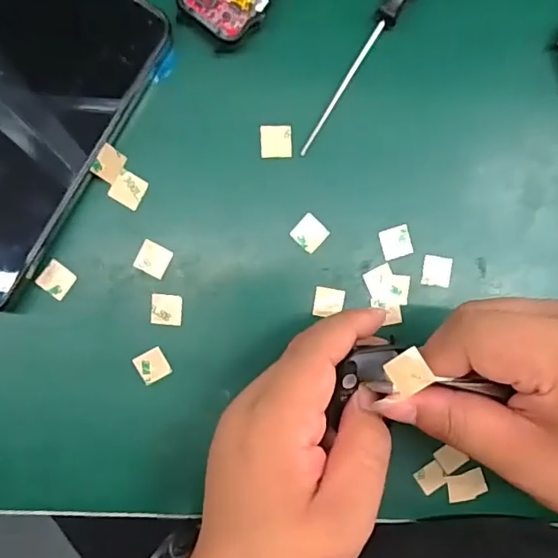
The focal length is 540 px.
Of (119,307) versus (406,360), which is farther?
(119,307)

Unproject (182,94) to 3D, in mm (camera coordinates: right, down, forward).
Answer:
(-47, -87, 286)

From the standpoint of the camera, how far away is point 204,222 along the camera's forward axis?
0.939 ft

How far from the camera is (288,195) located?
0.953ft

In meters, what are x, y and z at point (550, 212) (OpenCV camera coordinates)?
(0.147, -0.034, 0.301)

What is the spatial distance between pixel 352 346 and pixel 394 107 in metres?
0.136

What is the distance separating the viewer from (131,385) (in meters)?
0.279

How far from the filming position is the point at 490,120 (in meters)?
0.301

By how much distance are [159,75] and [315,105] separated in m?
0.077

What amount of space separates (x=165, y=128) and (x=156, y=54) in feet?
0.108

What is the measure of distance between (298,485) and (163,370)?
0.107 m

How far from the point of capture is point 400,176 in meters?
0.297

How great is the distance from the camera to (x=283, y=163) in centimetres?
29.1

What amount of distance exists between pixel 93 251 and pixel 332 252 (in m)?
0.122

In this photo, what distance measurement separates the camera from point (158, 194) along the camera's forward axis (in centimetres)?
28.7

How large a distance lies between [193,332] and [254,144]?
100mm

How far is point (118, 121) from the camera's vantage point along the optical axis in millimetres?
277

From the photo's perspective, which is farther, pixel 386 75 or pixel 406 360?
pixel 386 75

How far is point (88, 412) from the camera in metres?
0.279

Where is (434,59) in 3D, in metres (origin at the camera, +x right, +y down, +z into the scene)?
(0.080, -0.109, 0.299)

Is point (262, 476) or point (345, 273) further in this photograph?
point (345, 273)
